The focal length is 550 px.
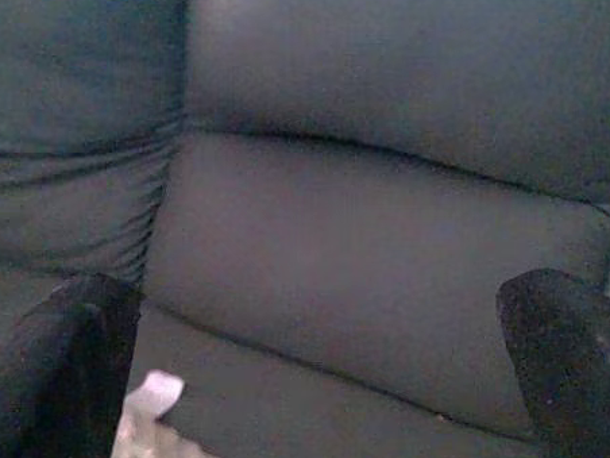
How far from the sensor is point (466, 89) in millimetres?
566

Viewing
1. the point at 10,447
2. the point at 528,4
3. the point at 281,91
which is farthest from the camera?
the point at 281,91

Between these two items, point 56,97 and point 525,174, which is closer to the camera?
point 525,174

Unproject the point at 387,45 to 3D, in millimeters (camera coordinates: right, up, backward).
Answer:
(85, 189, -575)

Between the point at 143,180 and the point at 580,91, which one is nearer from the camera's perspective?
the point at 580,91

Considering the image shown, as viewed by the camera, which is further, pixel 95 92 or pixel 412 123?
pixel 95 92

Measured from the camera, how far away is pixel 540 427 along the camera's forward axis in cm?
8.8

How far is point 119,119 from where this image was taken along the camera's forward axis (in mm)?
728

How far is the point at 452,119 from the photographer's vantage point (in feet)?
1.911

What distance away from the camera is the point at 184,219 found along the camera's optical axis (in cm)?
71.4

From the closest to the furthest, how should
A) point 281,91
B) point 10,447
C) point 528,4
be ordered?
1. point 10,447
2. point 528,4
3. point 281,91

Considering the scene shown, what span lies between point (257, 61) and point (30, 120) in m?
0.331

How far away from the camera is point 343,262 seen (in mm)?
625

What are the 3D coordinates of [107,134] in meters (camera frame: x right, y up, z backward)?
(-0.269, 0.128, -0.733)

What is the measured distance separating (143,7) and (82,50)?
0.095 meters

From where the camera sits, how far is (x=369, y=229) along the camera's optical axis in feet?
2.043

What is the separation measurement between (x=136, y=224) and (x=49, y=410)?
0.716 metres

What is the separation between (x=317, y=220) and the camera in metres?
0.642

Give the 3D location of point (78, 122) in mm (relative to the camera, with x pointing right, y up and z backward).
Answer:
(-304, 143, -724)

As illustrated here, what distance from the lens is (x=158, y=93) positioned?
726 mm

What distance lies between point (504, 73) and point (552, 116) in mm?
65

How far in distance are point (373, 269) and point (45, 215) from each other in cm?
46.5

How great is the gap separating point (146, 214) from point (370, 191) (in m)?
0.318
